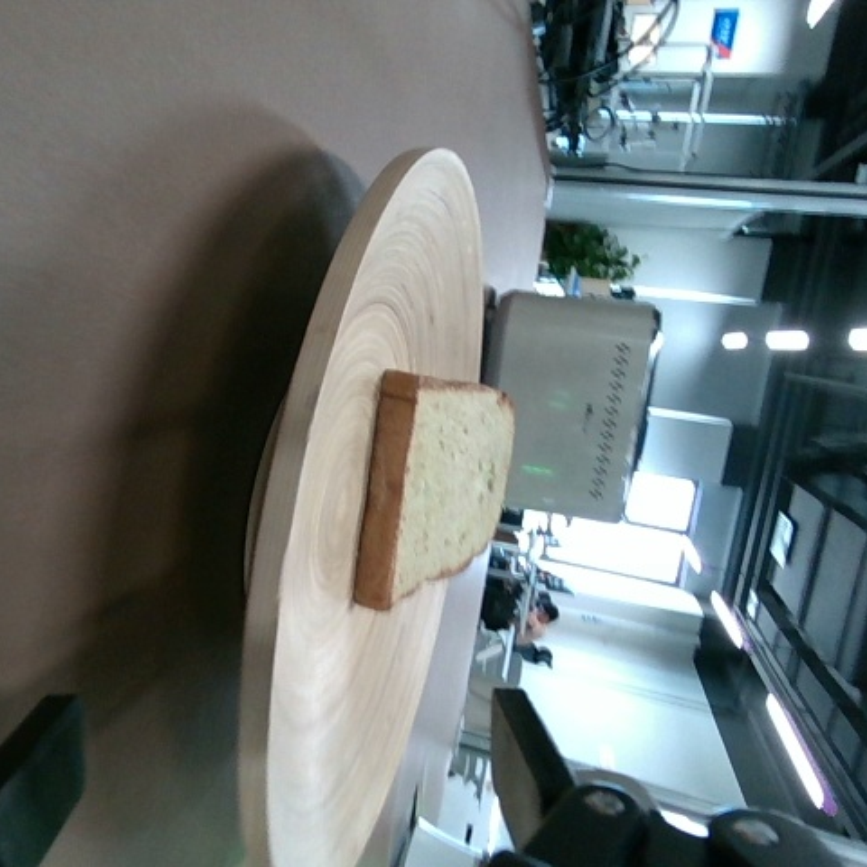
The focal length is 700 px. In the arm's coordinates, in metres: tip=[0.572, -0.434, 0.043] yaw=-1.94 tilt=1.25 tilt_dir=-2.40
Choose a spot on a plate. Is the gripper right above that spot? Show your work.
Plate: pixel (342, 596)
Spot straight below the gripper: (123, 655)
Error right in the picture ≈ 0.100 m
Error up in the picture ≈ -0.060 m (as if seen from straight overhead; perspective puts the point's pixel above the landing spot)
Picture right, in the arm's axes = (cos(yaw), sin(yaw)) = (cos(-1.94), sin(-1.94)) = (-0.361, -0.933)
Picture up, in the arm's axes = (-sin(yaw), cos(yaw)) = (0.933, -0.361)
Move = error right * picture right + error up * picture up = 0.100 * (-0.361, -0.933) + (-0.060) * (0.933, -0.361) = (-0.092, -0.072) m
Target = tip + move = (0.572, -0.434) + (-0.092, -0.072) = (0.480, -0.506) m
Distance to move = sqrt((-0.092)^2 + (-0.072)^2) = 0.117 m
Lined up (within 0.02 m)? 0.117 >= 0.02, so no
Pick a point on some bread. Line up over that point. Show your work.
Bread: pixel (439, 488)
Spot straight below the gripper: (123, 655)
Error right in the picture ≈ 0.155 m
Error up in the picture ≈ -0.037 m (as if seen from straight overhead; perspective puts the point's pixel above the landing spot)
Picture right, in the arm's axes = (cos(yaw), sin(yaw)) = (cos(-1.94), sin(-1.94)) = (-0.361, -0.933)
Picture up, in the arm's axes = (-sin(yaw), cos(yaw)) = (0.933, -0.361)
Move = error right * picture right + error up * picture up = 0.155 * (-0.361, -0.933) + (-0.037) * (0.933, -0.361) = (-0.090, -0.131) m
Target = tip + move = (0.572, -0.434) + (-0.090, -0.131) = (0.482, -0.565) m
Distance to move = sqrt((-0.090)^2 + (-0.131)^2) = 0.159 m
Lined up before the move (within 0.02 m)? 0.159 >= 0.02, so no
